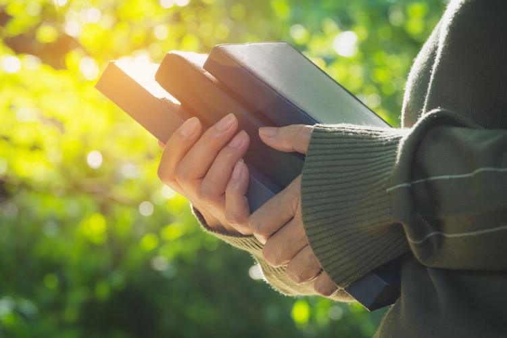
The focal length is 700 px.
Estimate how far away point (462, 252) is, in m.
0.412
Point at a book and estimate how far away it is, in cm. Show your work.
Location: (253, 107)
Opposite edges: (109, 64), (401, 259)
Size in pixels = √((401 − 109)² + (259 − 64)²) = 351 px
Real size ≈ 25.2 cm
Distance = focal length × real size ÷ size in pixels = 700 × 25.2 ÷ 351 = 50.3 cm
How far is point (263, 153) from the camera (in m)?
0.506
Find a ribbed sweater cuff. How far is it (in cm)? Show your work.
Location: (350, 200)
Opposite edges: (349, 126), (351, 281)
Size in pixels = √((351 − 349)² + (281 − 126)²) = 155 px
Real size ≈ 9.8 cm
Distance = focal length × real size ÷ size in pixels = 700 × 9.8 ÷ 155 = 44.3 cm
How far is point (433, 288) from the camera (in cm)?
43.2
